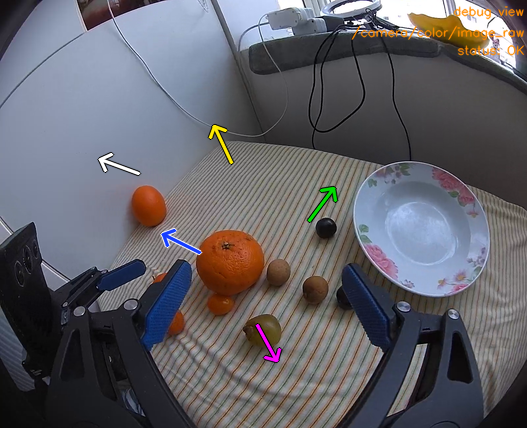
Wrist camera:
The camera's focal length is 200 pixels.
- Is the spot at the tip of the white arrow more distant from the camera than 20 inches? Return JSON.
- {"result": false}
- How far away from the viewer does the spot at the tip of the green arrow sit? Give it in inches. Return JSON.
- {"result_in": 10.5}
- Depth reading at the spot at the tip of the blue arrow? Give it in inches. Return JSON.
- {"result_in": 12.0}
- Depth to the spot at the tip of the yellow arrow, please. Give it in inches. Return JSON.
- {"result_in": 17.4}
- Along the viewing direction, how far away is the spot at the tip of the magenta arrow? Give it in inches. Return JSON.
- {"result_in": 5.8}
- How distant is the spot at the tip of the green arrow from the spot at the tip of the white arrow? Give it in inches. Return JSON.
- {"result_in": 15.1}
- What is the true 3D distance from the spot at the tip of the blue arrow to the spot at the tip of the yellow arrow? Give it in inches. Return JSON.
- {"result_in": 10.9}
